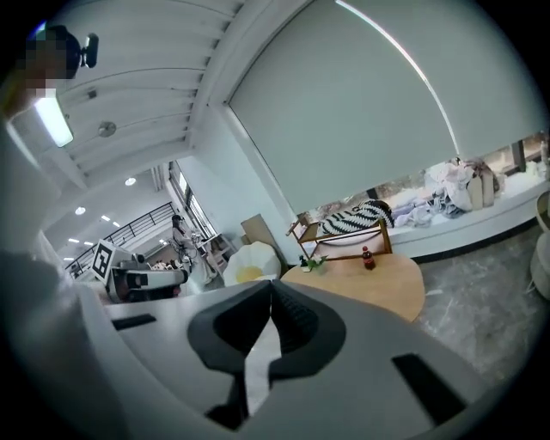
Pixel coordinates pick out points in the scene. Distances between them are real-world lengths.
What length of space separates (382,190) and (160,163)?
10.591ft

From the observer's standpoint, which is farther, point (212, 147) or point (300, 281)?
point (212, 147)

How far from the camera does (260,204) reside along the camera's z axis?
1558 millimetres

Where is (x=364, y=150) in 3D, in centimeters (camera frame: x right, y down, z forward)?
(70.3, -50.6, 81.6)

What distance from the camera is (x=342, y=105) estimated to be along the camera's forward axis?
0.736 metres

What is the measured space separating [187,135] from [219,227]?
1915 millimetres

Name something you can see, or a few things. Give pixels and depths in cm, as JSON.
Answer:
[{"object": "table", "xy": [370, 284], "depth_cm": 53.3}]

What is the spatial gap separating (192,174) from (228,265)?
2058 mm

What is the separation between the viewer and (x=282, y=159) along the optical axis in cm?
130.9

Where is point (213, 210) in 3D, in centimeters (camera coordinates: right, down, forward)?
(-124.0, -10.9, 253.0)

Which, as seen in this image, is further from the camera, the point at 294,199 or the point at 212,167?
the point at 212,167

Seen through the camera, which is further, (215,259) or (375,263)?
(215,259)

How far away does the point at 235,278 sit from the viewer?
5.775 ft

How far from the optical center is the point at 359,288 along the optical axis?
55.5 centimetres

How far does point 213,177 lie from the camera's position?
194.9 cm

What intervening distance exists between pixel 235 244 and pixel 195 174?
1.644 meters

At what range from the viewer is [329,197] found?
1194 millimetres

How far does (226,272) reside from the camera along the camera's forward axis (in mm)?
1805
